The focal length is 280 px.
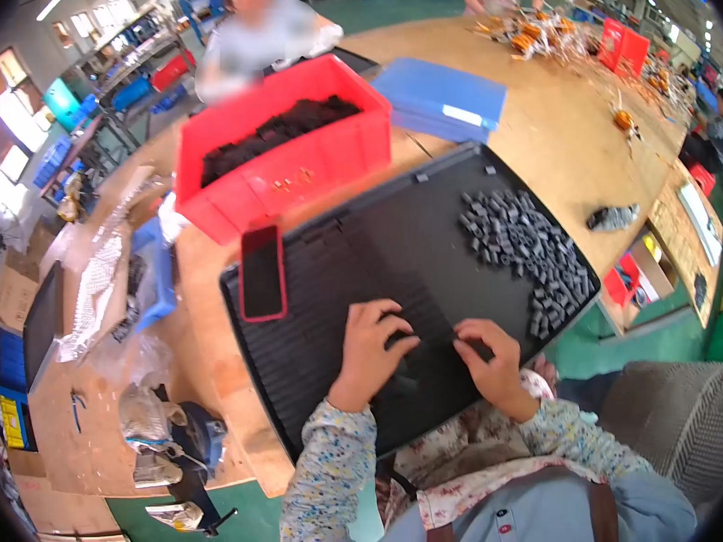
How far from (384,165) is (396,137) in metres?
0.10

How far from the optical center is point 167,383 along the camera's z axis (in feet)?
1.37

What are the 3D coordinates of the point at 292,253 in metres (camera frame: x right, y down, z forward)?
(-0.118, -0.029, 0.467)

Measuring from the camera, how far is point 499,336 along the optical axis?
314mm

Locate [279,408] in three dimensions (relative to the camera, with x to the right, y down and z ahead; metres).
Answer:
(-0.126, 0.213, 0.381)

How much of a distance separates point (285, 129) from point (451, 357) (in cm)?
53.6

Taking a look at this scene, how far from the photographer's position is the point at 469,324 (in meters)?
0.34

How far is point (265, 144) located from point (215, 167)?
12.2 centimetres

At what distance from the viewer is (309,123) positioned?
0.52 meters

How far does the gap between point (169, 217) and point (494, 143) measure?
0.76 meters

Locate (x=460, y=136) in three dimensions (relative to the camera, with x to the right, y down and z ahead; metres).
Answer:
(0.208, -0.281, 0.511)

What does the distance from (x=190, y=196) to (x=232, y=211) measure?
0.08m

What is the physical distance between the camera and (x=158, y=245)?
0.50 meters

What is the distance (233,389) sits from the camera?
409mm

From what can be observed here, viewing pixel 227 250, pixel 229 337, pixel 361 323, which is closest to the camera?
pixel 361 323

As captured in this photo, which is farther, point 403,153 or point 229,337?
point 403,153

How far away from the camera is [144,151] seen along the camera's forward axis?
80.8 cm

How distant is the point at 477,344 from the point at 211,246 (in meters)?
0.51

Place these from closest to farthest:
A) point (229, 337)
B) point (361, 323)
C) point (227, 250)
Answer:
point (361, 323)
point (229, 337)
point (227, 250)

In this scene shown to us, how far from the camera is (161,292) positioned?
450mm

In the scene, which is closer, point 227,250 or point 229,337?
point 229,337

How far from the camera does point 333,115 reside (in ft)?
1.68
